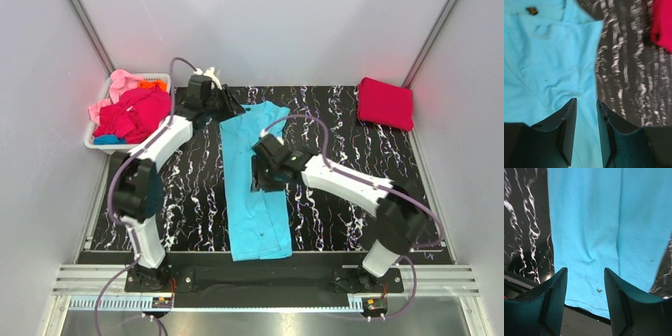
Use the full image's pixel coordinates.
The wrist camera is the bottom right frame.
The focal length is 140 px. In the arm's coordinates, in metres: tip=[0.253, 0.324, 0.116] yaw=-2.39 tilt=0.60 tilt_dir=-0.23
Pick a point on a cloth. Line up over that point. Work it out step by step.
Cloth: pixel (613, 220)
Where the gripper would land: (606, 244)
Offset right in the picture ≈ 0.011 m
Offset up in the picture ≈ 0.041 m
Picture right, in the arm's axes = (cos(yaw), sin(yaw)) = (cos(-2.39), sin(-2.39)) = (-0.731, -0.683)
Picture up, in the arm's axes = (-sin(yaw), cos(yaw)) = (0.683, -0.731)
Move = offset right * picture right + offset up * picture up = 0.011 * (-0.731, -0.683) + 0.041 * (0.683, -0.731) = (0.020, -0.037) m
New position = tip + move = (0.253, 0.324) + (0.020, -0.037) = (0.273, 0.287) m
Distance to move = sqrt(0.020^2 + (-0.037)^2) = 0.042 m
Lined up before moving (within 0.02 m)? 0.042 >= 0.02, so no
